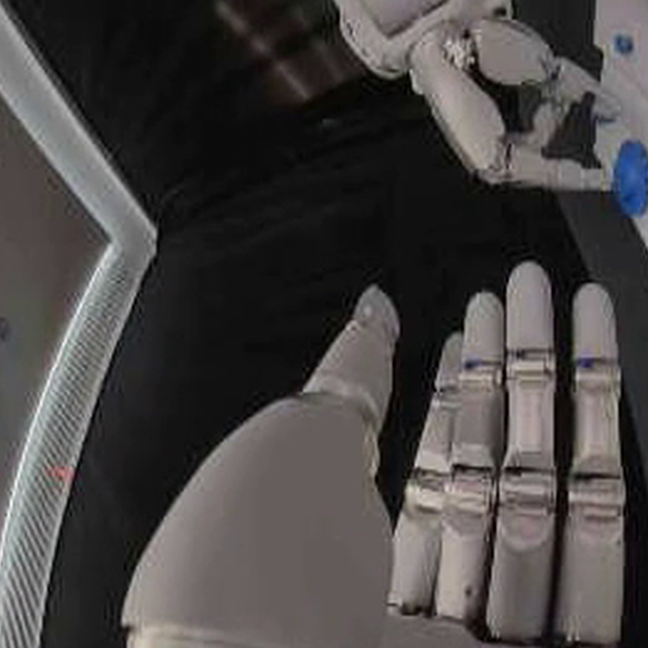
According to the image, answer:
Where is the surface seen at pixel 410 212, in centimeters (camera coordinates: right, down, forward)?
(27.4, -29.9, 106.7)

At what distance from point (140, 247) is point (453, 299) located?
1573mm

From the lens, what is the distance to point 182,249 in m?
1.670

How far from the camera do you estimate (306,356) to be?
0.940 m

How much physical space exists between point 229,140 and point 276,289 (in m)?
0.830

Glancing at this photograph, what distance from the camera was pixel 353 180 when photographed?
1301 millimetres

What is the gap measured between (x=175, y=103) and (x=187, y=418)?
1193mm

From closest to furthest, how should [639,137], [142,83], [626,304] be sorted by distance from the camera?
1. [639,137]
2. [626,304]
3. [142,83]

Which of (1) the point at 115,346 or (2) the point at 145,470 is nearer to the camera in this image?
(2) the point at 145,470

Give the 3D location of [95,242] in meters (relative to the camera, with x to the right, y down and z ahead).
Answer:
(-1.115, -0.367, 1.471)

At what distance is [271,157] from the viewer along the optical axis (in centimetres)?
162.4

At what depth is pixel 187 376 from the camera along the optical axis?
3.744ft

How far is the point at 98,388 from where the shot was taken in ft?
4.480

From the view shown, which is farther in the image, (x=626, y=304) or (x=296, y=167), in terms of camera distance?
(x=296, y=167)

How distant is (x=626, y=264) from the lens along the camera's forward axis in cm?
27.4

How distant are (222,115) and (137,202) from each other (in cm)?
60.1

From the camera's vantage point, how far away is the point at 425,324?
0.816 metres

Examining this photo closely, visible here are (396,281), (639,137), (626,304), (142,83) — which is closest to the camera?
(639,137)

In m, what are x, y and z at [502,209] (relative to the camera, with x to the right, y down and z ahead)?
(0.520, -0.296, 0.912)

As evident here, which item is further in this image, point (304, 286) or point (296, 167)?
point (296, 167)

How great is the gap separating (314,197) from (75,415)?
49.58 inches

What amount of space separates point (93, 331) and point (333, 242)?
3.795 feet

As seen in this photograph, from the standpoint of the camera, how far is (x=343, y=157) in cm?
142.8
